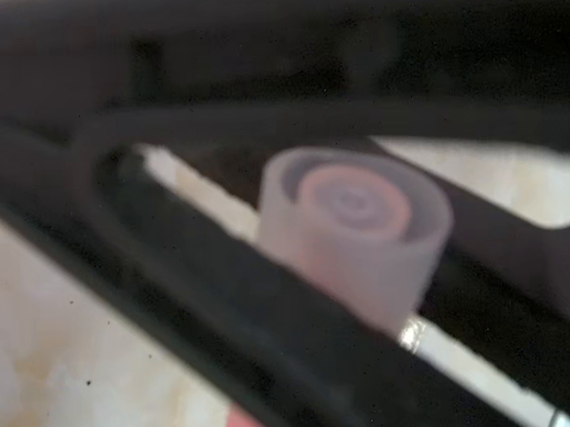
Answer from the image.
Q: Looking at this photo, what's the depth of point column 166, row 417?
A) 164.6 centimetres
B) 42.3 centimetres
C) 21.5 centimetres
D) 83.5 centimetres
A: C) 21.5 centimetres
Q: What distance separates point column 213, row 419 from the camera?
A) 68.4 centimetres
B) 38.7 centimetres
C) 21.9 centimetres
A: C) 21.9 centimetres
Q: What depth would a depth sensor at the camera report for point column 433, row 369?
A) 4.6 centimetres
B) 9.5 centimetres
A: A) 4.6 centimetres
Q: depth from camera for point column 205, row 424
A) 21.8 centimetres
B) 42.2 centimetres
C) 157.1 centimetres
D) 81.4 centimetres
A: A) 21.8 centimetres
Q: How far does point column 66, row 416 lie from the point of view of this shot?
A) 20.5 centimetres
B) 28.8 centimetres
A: A) 20.5 centimetres
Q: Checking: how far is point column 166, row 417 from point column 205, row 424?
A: 1.5 centimetres
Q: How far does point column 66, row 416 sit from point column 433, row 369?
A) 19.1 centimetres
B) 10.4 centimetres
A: A) 19.1 centimetres
